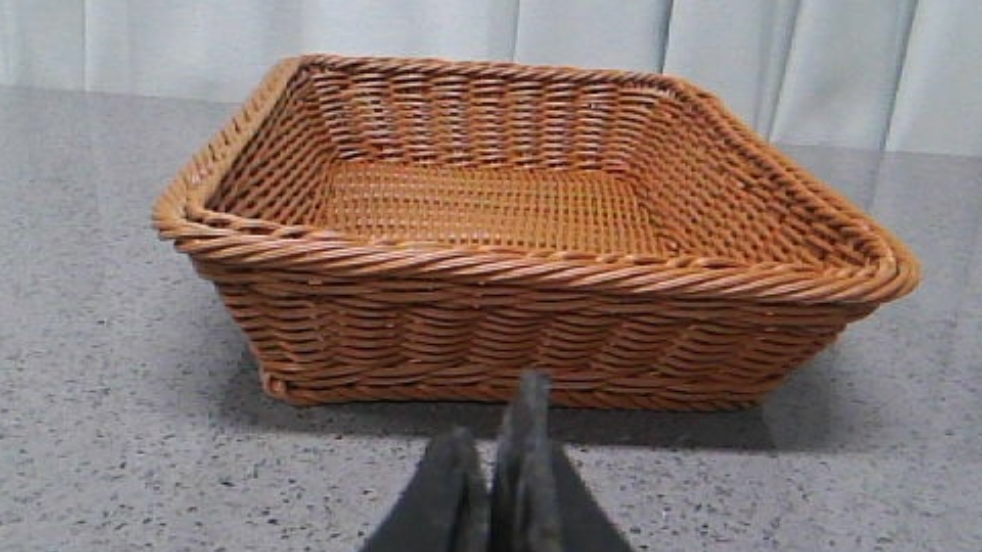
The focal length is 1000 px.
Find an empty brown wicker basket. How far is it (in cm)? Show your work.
Location: (524, 336)
Opposite edges: (154, 226), (896, 238)
Size in pixels = √((896 − 154)² + (238 − 226)²) = 742 px
True size ≈ 23.9 cm
Distance = focal length × true size / size in pixels = 1000 × 23.9 / 742 = 32.2 cm
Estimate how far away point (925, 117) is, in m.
0.804
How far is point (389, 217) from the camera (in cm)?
49.4
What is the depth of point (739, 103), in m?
0.789
